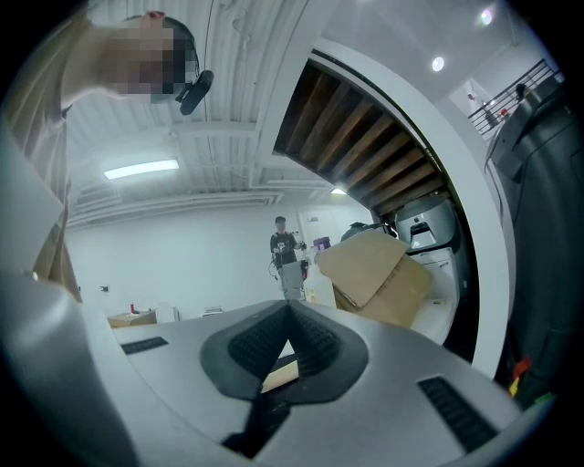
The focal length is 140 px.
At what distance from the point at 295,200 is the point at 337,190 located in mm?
1095

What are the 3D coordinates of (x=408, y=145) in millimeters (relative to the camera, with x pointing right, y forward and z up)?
(1432, 1220, 1055)

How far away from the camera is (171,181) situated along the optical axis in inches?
81.99

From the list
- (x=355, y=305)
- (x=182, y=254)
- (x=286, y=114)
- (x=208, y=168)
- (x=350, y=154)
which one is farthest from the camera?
(x=182, y=254)

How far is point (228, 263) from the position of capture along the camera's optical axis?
8.565 feet

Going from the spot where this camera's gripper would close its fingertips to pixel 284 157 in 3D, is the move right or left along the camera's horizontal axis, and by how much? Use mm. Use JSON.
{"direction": "left", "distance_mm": 106}

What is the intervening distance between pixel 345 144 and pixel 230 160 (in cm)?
183.5

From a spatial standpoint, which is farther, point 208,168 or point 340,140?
point 208,168

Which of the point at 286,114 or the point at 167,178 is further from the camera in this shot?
the point at 167,178

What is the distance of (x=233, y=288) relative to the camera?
2.492 metres

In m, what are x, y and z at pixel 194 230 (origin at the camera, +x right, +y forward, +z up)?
(-2.041, 2.565, 0.023)

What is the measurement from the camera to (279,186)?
269.9 centimetres

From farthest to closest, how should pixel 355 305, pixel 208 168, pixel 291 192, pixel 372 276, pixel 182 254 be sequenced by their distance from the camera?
pixel 291 192 > pixel 182 254 > pixel 208 168 > pixel 372 276 > pixel 355 305

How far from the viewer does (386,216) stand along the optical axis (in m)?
2.397

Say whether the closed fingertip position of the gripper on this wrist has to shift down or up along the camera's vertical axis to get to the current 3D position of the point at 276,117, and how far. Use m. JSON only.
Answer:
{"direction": "up", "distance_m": 1.368}

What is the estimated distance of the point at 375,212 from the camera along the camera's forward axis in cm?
236.3

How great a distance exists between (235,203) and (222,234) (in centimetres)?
73.9

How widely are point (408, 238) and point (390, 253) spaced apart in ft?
2.566

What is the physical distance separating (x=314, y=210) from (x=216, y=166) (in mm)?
2514

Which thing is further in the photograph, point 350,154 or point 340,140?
point 350,154

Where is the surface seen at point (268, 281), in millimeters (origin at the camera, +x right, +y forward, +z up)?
(-472, 2740, -1038)

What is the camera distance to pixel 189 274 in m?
2.297

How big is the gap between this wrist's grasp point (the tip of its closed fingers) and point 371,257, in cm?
56.3

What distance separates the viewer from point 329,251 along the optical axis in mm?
564

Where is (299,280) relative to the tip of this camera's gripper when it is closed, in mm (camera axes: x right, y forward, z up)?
(77, 1017, -362)

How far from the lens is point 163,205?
2137 millimetres

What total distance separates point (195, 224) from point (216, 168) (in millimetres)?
1284
